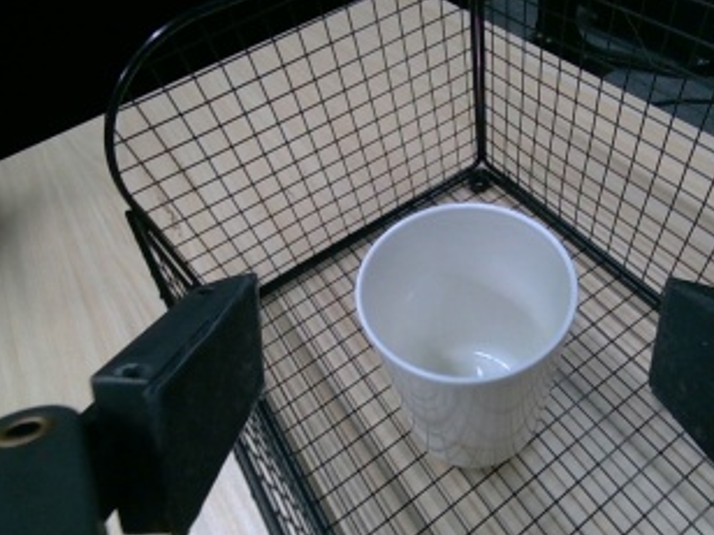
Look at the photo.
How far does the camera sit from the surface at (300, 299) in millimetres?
The surface at (300, 299) sits about 315 mm away.

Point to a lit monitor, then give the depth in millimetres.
I can't spot any lit monitor.

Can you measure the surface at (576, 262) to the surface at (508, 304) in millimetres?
That's roughly 92 mm.

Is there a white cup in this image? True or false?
true

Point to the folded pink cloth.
I don't see the folded pink cloth anywhere in the frame.

